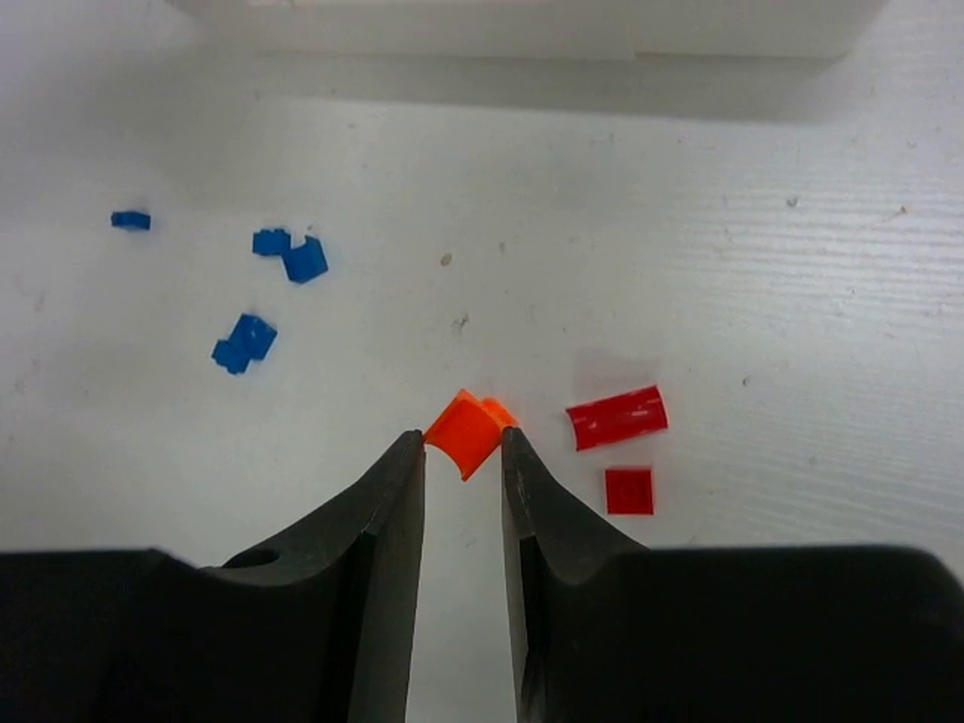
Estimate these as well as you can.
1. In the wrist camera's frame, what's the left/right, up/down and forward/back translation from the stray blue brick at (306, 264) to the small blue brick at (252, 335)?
left 2.7 cm / down 3.1 cm / forward 0.7 cm
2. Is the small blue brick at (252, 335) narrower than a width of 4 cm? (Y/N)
Y
